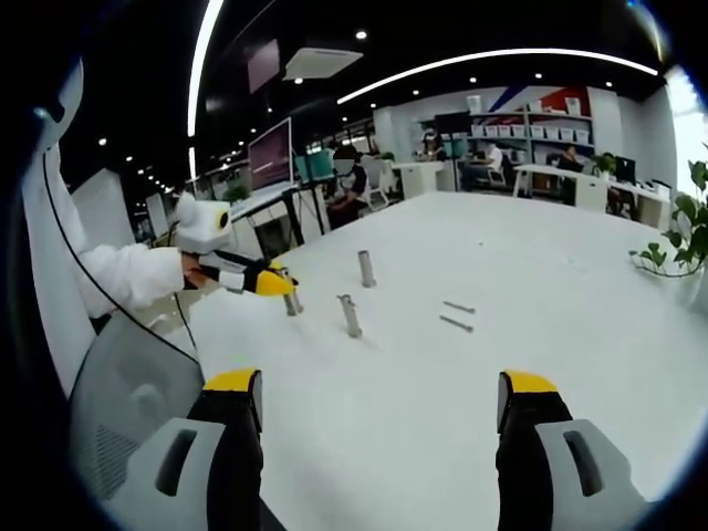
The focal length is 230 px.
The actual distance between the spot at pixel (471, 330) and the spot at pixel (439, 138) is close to 442.7 cm.
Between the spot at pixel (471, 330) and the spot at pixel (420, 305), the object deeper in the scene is the spot at pixel (420, 305).
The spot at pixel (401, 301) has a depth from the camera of 37.0 cm.
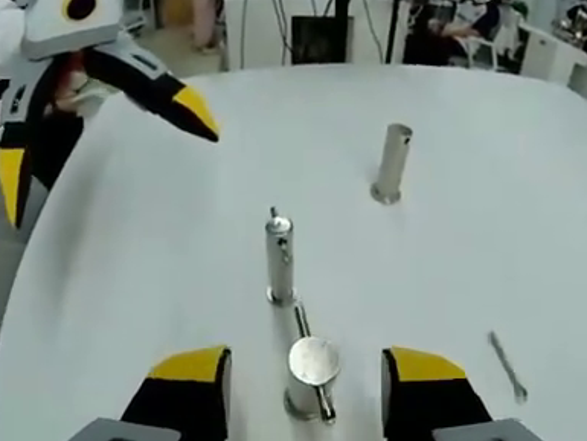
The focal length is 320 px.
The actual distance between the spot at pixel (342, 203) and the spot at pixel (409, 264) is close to 7.8 cm.
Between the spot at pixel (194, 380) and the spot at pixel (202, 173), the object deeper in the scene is the spot at pixel (202, 173).
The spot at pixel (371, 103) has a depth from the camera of 41.4 cm.
